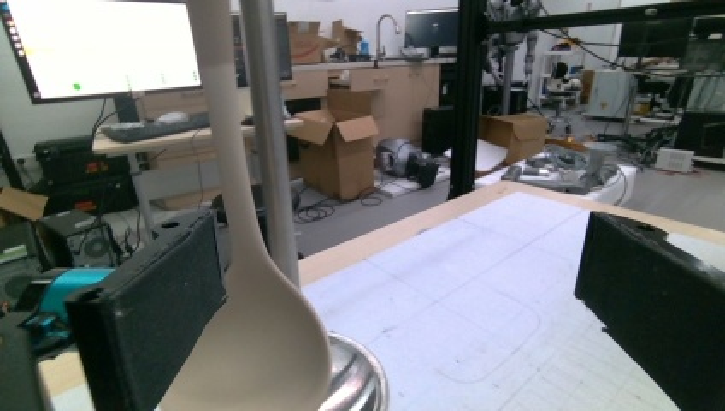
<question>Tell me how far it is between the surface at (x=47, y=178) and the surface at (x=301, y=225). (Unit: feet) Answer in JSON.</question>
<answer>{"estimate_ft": 5.3}</answer>
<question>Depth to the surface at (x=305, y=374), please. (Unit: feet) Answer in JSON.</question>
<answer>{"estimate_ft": 0.6}</answer>
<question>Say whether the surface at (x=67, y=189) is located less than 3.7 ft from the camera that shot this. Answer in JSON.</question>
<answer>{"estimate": false}</answer>
